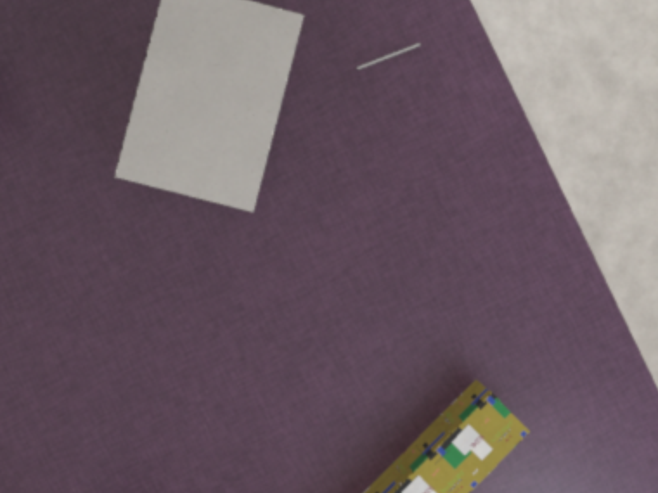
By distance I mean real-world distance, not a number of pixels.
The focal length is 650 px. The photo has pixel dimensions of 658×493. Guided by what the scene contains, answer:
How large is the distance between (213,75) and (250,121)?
0.153ft

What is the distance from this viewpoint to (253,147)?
50.7 centimetres

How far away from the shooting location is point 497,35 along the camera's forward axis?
134.9 centimetres

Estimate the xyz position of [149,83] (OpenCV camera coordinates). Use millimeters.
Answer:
(-140, -127, 493)

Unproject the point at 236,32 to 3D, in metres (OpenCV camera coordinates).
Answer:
(-0.073, -0.169, 0.497)

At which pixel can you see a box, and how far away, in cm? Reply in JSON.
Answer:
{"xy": [425, 485], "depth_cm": 58.8}

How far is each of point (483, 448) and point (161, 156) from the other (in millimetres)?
368

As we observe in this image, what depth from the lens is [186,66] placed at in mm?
495

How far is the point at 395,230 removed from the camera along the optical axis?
606 mm

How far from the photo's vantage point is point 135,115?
1.620ft

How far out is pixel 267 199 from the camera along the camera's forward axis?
58.9 centimetres

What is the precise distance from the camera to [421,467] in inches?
23.09

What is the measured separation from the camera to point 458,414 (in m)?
0.603
